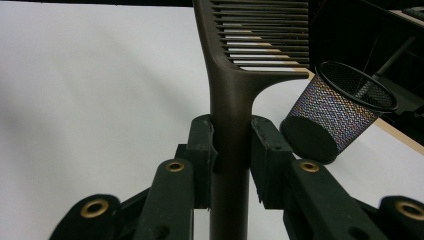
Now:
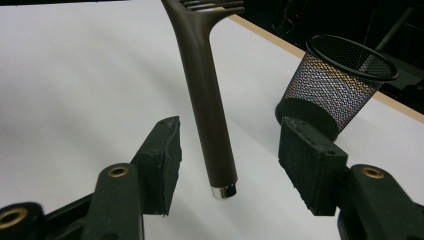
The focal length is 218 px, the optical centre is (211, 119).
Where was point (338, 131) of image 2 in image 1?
[337, 152]
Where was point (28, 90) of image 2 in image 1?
[50, 86]
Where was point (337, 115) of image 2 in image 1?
[337, 136]
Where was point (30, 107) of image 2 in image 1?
[52, 103]
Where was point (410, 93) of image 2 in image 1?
[407, 119]
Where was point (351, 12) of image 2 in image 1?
[356, 35]
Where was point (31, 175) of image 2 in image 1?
[51, 168]
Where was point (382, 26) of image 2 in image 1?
[384, 51]
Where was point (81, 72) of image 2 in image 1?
[100, 73]
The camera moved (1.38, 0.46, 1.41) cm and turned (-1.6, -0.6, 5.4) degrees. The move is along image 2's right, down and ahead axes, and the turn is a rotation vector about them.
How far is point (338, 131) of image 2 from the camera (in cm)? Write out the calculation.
Same point in image 1: (337, 152)
Lens distortion: small
Without the rotation = (337, 152) rotated by (1.6, 0.6, -5.4) degrees = (342, 134)
Shift in x = 342 - 338 = 4 px, too small to triangulate
Depth by eye ≈ 24.9 cm
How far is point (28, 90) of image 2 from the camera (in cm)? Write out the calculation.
Same point in image 1: (50, 86)
Lens distortion: small
Without the rotation = (50, 86) rotated by (1.6, 0.6, -5.4) degrees = (50, 95)
Shift in x = 50 - 28 = 22 px
Pixels from centre = 50 - 211 = -161 px
Depth = (focal length · move right - pixels from centre · move ahead) / shift = (218 · 1.38 - (-161) · 1.41) / 22 = (300.84 - (-227.01)) / 22 = 527.85 / 22 = 24.0 cm
